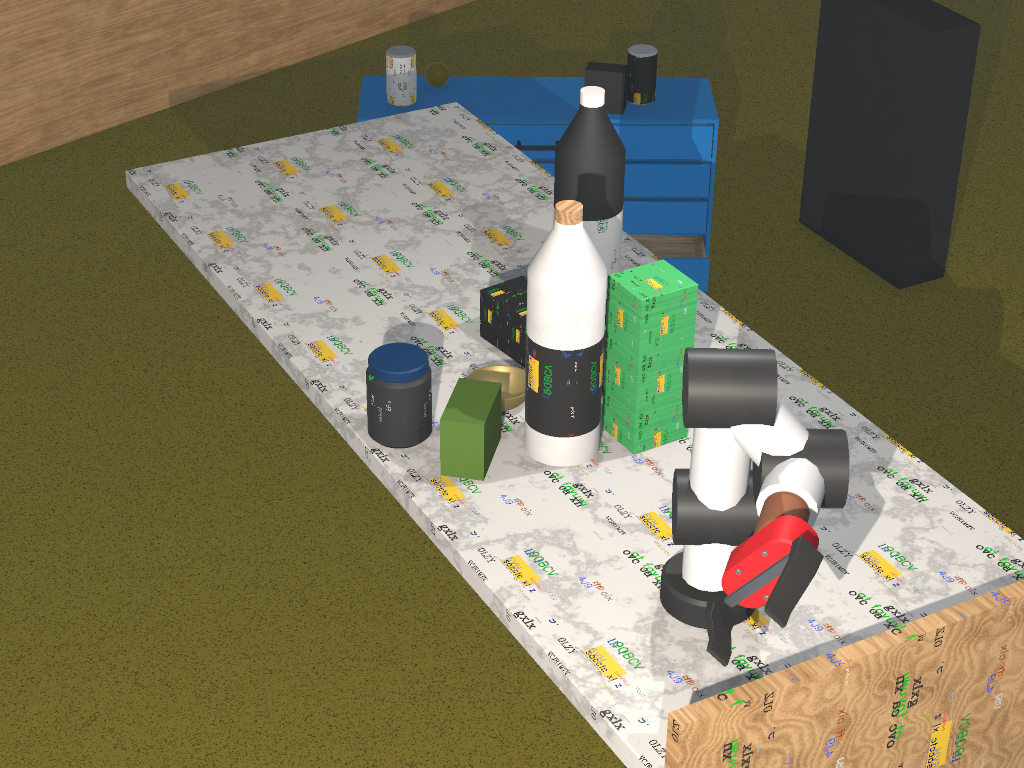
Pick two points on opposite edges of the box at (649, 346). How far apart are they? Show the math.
Actual size: about 22.0 cm
Edges: (645, 450), (653, 262)
Apparent size = sqrt((653 - 645)^2 + (450 - 262)^2) = 188 px
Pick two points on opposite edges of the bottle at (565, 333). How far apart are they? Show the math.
Actual size: about 8.6 cm
Edges: (526, 332), (603, 334)
Apparent size = sqrt((603 - 526)^2 + (334 - 332)^2) = 77 px
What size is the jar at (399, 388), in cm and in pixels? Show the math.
Actual size: about 12.1 cm
Edges: (399, 343), (399, 448)
Apparent size = 448 - 343 = 105 px
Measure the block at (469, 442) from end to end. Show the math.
Actual size: about 11.7 cm
Edges: (469, 478), (471, 379)
Apparent size = sqrt((471 - 469)^2 + (478 - 379)^2) = 99 px
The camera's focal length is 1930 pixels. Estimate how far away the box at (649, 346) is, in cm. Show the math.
Distance = focal length * actual size / apparent size = 1930 * 22.0 / 188 = 225.9 cm
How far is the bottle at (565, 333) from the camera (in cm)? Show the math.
Distance = focal length * actual size / apparent size = 1930 * 8.6 / 77 = 215.6 cm
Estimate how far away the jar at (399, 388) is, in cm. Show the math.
Distance = focal length * actual size / apparent size = 1930 * 12.1 / 105 = 222.4 cm
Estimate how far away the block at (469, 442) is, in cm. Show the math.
Distance = focal length * actual size / apparent size = 1930 * 11.7 / 99 = 228.1 cm
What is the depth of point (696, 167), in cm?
428.9
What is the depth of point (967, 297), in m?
4.535
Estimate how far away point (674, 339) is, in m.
2.187
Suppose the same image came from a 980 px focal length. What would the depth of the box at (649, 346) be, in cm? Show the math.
Distance = focal length * actual size / apparent size = 980 * 22.0 / 188 = 114.7 cm
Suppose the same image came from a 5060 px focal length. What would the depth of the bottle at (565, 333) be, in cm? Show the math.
Distance = focal length * actual size / apparent size = 5060 * 8.6 / 77 = 565.1 cm
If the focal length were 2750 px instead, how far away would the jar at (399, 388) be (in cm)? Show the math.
Distance = focal length * actual size / apparent size = 2750 * 12.1 / 105 = 316.9 cm
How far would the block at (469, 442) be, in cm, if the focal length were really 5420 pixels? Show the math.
Distance = focal length * actual size / apparent size = 5420 * 11.7 / 99 = 640.5 cm
